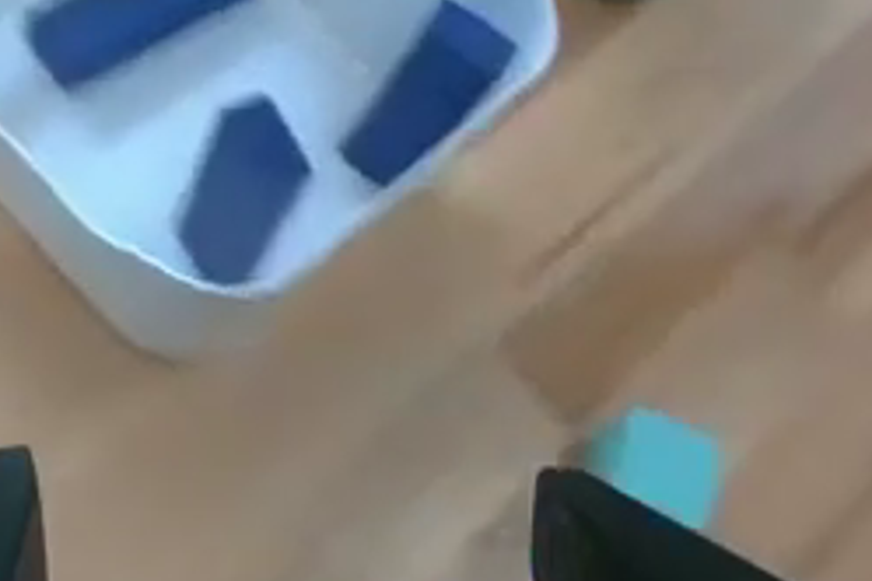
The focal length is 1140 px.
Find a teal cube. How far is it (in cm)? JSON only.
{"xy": [653, 456], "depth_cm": 32.9}
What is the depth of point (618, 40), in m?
0.418
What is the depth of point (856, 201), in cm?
41.9
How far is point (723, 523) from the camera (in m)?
0.361
